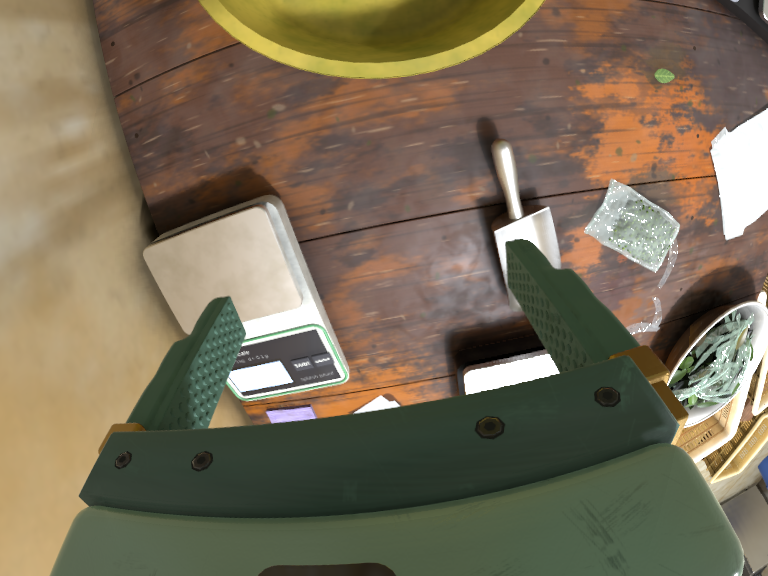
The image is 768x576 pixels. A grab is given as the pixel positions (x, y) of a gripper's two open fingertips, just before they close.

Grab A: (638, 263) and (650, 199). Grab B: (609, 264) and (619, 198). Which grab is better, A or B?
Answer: A

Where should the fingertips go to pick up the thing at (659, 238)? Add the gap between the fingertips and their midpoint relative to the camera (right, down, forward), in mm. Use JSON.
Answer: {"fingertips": [[623, 259], [655, 199]], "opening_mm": 90, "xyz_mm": [329, -75, 424]}

